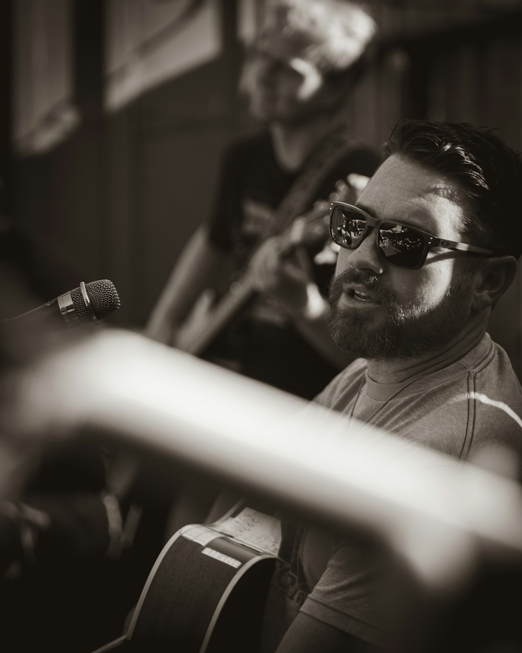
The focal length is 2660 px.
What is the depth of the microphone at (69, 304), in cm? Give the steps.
Edge pixels: (5, 321), (119, 299)
True size across the line of sight ≈ 10.9 cm
Size in pixels = √((119 - 5)² + (321 - 299)²) = 116 px
Distance = focal length · true size / size in pixels = 2660 · 10.9 / 116 = 249.9 cm
